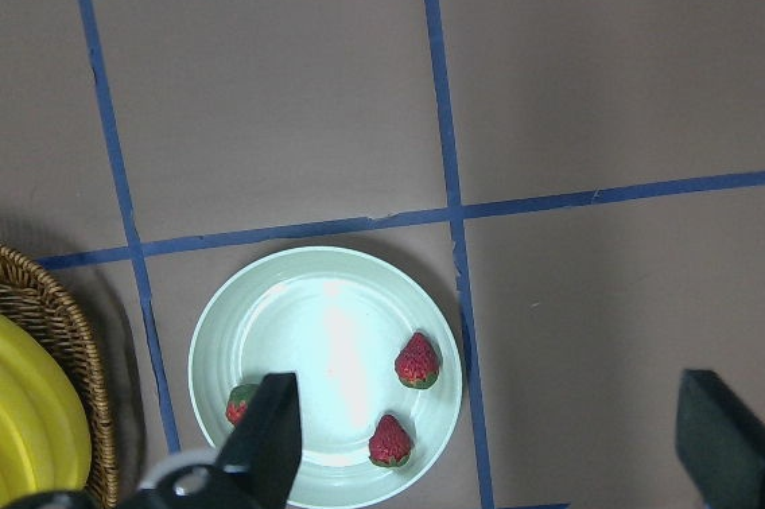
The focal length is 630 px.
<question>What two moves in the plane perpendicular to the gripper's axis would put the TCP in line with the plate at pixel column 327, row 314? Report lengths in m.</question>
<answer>left 0.101 metres, then down 0.080 metres</answer>
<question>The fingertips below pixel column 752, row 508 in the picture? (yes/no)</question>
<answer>no</answer>
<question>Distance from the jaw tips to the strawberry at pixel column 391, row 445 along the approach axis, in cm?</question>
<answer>26.6 centimetres</answer>
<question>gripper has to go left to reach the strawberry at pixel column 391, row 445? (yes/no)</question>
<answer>yes</answer>
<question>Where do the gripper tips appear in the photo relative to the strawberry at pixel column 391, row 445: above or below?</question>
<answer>above</answer>
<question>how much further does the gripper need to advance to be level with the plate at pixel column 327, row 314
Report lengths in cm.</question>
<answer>29.0 centimetres</answer>
